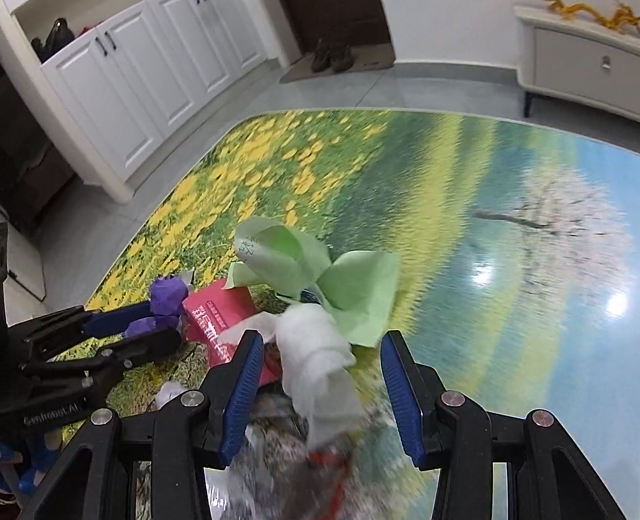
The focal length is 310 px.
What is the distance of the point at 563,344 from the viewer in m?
0.123

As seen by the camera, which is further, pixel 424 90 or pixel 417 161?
pixel 424 90

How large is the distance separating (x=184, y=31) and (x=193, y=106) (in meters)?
0.509

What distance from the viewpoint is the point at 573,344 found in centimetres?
12.0

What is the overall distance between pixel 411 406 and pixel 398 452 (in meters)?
0.070

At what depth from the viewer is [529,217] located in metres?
0.172

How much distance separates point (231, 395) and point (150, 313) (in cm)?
15.8

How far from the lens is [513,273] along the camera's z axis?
15.6cm

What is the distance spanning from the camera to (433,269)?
17.7 cm

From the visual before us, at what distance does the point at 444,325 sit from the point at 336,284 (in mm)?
62

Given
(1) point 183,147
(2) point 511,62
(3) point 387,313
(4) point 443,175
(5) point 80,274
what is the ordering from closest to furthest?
(3) point 387,313 → (4) point 443,175 → (2) point 511,62 → (5) point 80,274 → (1) point 183,147

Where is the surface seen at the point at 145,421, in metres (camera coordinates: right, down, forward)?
(-0.048, 0.045, 0.068)

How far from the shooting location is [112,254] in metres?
1.223

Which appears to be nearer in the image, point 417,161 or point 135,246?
point 417,161

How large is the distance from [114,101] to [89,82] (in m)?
0.196

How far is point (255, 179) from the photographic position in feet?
0.966

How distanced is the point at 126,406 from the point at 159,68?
6.076ft

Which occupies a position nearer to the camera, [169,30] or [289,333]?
[289,333]

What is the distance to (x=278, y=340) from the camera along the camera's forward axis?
5.37 inches

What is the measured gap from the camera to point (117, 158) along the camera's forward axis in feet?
4.457

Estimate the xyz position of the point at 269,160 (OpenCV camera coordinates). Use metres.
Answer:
(-0.051, -0.101, 0.305)

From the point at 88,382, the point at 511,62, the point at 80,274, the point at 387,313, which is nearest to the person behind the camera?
the point at 88,382

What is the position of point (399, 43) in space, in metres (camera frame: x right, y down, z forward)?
(0.381, -1.035, 1.209)
